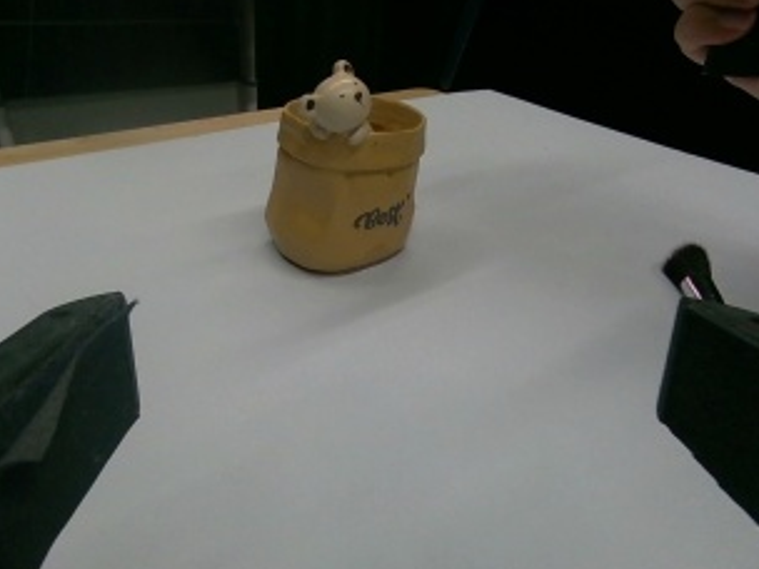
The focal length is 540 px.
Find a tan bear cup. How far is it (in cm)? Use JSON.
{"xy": [338, 215], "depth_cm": 27.6}
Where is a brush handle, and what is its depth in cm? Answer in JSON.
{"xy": [740, 58], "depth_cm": 24.2}
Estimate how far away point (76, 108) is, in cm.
157.7
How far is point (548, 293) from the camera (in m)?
0.301
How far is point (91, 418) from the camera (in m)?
0.074
